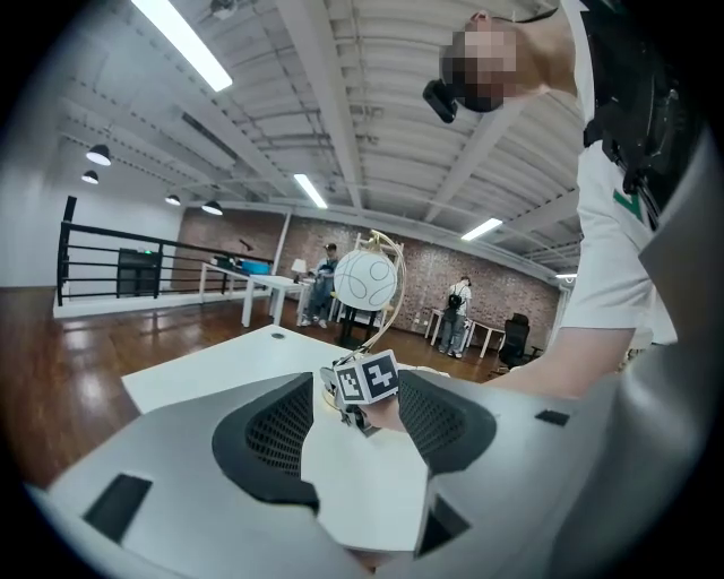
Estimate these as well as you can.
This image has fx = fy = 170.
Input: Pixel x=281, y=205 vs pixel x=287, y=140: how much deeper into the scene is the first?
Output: roughly 2.42 metres
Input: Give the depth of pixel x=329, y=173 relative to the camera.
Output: roughly 3.16 metres
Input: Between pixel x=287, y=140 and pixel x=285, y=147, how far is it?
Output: roughly 0.24 metres
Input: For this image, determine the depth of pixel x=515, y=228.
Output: roughly 2.73 metres
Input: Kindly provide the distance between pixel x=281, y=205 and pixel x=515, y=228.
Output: roughly 6.09 metres
